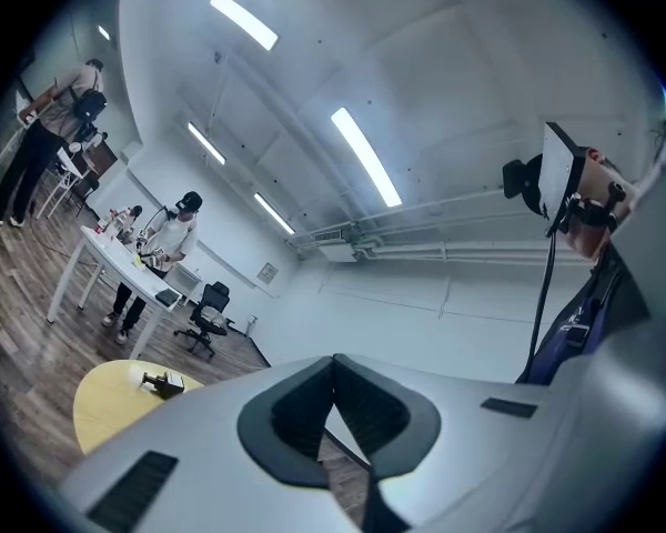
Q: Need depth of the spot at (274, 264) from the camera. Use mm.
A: around 5750 millimeters
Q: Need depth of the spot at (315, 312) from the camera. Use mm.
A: around 4001 millimeters
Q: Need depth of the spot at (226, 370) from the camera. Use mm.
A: around 2302 millimeters
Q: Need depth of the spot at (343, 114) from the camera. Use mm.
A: around 1430 millimeters
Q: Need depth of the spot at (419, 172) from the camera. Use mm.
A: around 2424 millimeters
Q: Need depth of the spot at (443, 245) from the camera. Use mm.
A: around 2077 millimeters
